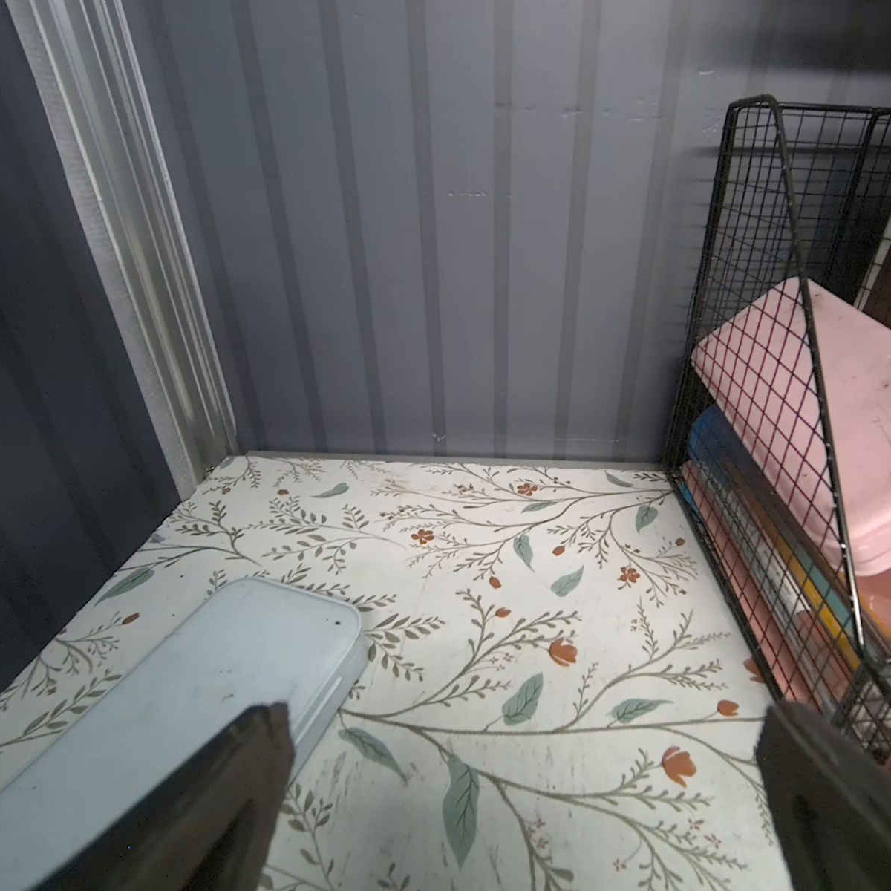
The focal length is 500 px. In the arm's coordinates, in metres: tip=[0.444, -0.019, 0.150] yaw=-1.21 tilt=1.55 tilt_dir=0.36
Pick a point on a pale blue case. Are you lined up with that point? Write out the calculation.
Pale blue case: pixel (152, 716)
Where the gripper would land if lowered straight down: below the picture
Gap right in the picture ≈ -0.156 m
Gap up in the picture ≈ 0.076 m
Picture right, in the arm's axes = (cos(yaw), sin(yaw)) = (cos(-1.21), sin(-1.21)) = (0.353, -0.936)
Picture up, in the arm's axes = (-sin(yaw), cos(yaw)) = (0.936, 0.353)
Move = gap right · picture right + gap up · picture up = -0.156 · (0.353, -0.936) + 0.076 · (0.936, 0.353) = (0.016, 0.173) m
Goal = tip + move = (0.444, -0.019) + (0.016, 0.173) = (0.460, 0.154) m
Distance to move = √(0.016² + 0.173²) = 0.174 m
Lined up (within 0.02 m)? 0.174 ≥ 0.02, so no
